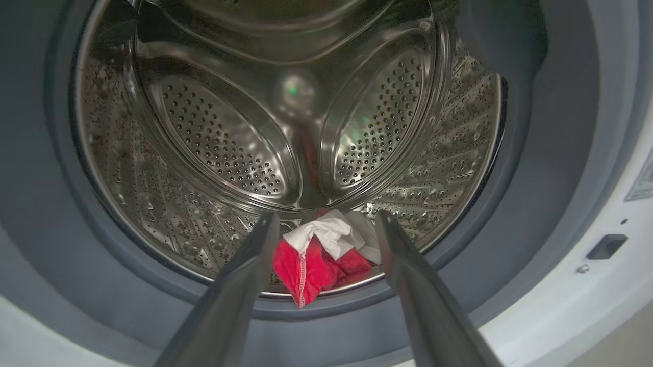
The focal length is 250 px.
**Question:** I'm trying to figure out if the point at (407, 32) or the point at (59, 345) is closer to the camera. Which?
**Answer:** point at (59, 345)

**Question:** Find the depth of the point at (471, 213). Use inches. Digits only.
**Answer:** 8.6

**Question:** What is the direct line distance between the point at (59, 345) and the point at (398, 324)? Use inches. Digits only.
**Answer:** 9.8

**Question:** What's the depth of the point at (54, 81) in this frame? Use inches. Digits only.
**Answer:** 4.4

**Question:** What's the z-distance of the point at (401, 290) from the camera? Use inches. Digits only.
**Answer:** 3.1

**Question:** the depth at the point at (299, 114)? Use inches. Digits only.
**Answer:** 17.4

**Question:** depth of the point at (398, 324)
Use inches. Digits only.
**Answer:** 9.3

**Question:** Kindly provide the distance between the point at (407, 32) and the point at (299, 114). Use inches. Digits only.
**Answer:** 8.5

